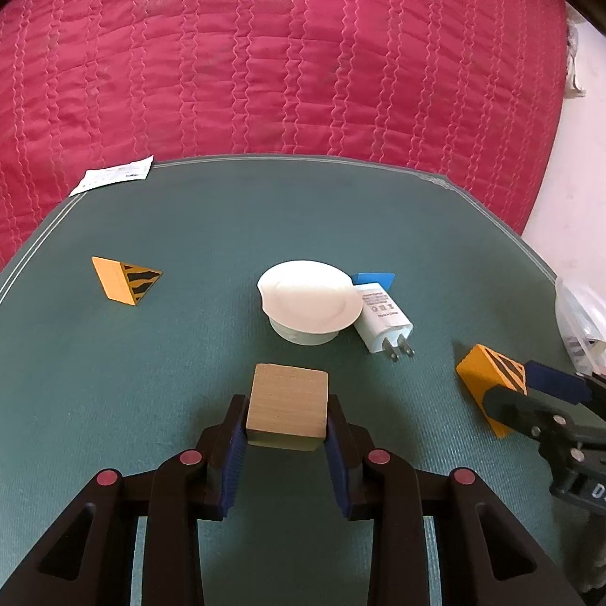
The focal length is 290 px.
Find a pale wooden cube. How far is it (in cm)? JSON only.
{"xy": [286, 415], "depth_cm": 10.2}
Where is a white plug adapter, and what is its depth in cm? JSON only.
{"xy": [385, 329], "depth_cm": 16.2}
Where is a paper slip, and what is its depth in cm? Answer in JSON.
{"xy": [134, 171], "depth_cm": 38.8}
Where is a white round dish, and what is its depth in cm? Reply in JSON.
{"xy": [310, 297], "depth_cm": 17.6}
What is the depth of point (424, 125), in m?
0.484
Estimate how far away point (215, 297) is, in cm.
20.1
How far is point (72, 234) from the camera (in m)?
0.259
